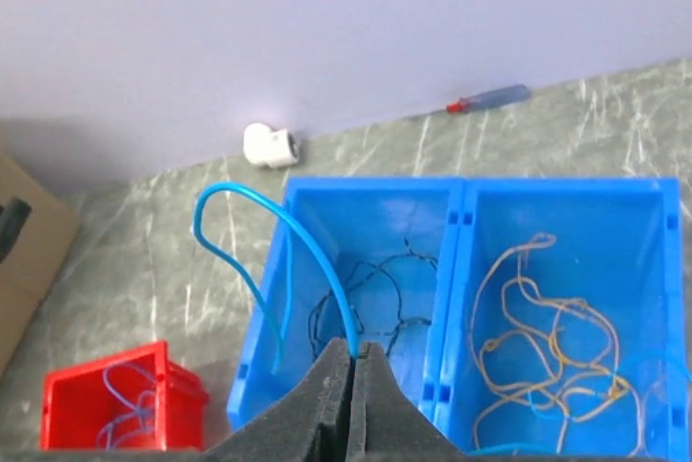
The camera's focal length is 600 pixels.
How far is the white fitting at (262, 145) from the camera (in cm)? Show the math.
True span ≈ 6.2 cm
Opposite edges: (243, 143), (297, 149)
Apparent span = √((297 - 243)² + (149 - 143)²) = 54 px
Distance = focal length · true span / apparent span = 600 · 6.2 / 54 = 68.9 cm
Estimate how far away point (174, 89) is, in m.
0.618
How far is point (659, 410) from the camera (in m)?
0.384
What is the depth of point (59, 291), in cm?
66.9
